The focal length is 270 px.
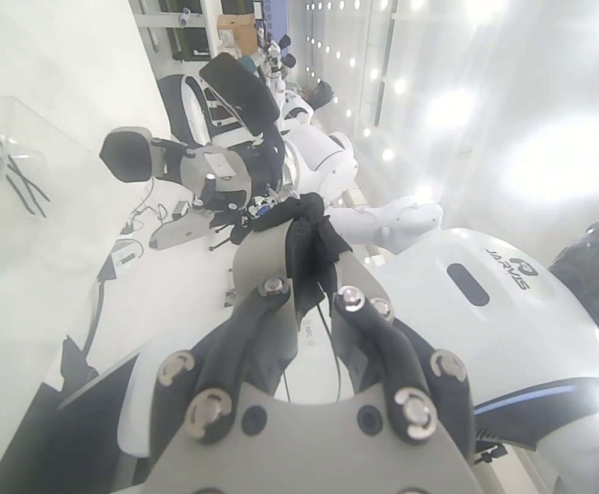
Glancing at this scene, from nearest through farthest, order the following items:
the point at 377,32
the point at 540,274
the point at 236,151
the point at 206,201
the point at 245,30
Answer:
the point at 206,201 < the point at 236,151 < the point at 540,274 < the point at 245,30 < the point at 377,32

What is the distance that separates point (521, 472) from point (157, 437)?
448.1 cm

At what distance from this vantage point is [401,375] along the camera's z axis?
0.220ft

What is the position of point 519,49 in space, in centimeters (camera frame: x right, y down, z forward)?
(285.9, -256.6, 308.4)

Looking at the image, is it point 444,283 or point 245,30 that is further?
point 245,30

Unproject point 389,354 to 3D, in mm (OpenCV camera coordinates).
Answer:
(25, 28, 72)

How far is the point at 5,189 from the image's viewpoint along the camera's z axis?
0.844 feet

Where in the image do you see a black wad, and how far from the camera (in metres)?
(304,215), 0.132 metres

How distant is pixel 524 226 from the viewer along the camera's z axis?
11.547 feet

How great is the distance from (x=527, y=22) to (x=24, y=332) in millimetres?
5015

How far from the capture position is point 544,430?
11.68 inches

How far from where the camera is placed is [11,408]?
0.254 metres

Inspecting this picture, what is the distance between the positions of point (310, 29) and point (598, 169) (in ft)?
20.202

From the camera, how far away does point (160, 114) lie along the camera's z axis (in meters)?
0.626

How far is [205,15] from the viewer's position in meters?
1.499

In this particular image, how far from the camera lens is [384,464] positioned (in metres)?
0.055

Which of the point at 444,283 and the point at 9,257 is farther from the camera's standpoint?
the point at 444,283

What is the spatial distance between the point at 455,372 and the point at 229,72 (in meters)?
0.237
